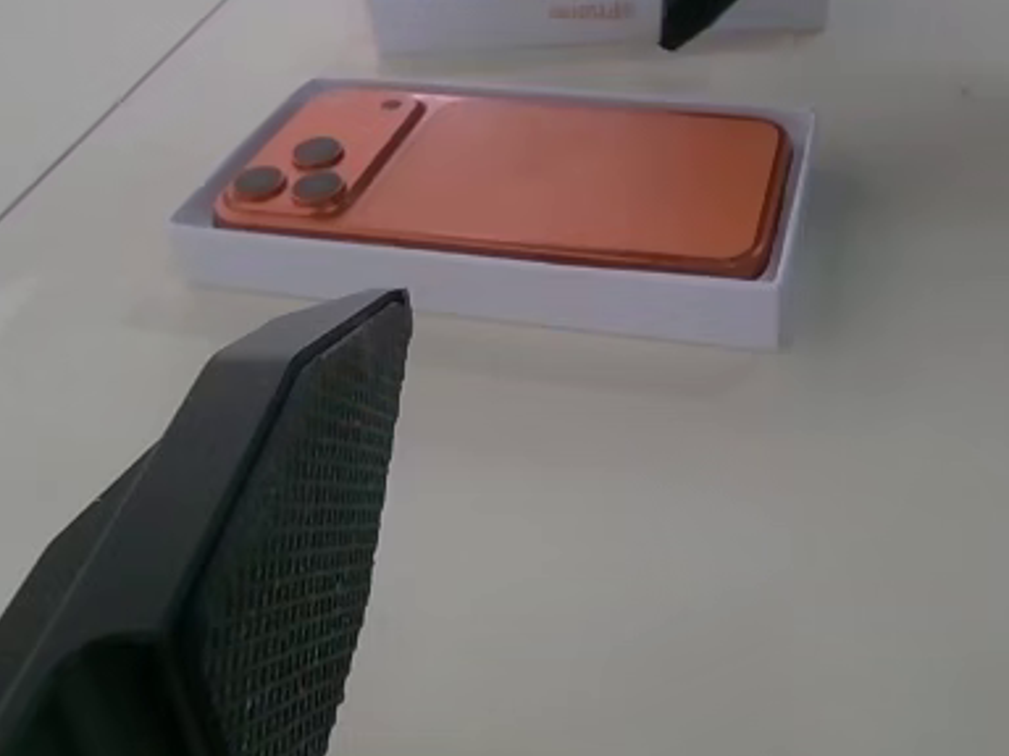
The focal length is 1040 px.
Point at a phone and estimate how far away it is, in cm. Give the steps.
Position in the image: (511, 177)
Opposite edges: (254, 155), (783, 200)
Span in the image = √((783 - 254)² + (200 - 155)²) = 531 px
Actual span ≈ 15.4 cm
Depth = focal length × actual span / span in the image = 1040 × 15.4 / 531 = 30.2 cm
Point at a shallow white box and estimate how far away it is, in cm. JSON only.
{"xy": [605, 300], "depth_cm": 25.9}
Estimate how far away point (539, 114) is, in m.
0.32
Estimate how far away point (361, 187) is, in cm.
28.8
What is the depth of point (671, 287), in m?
0.25
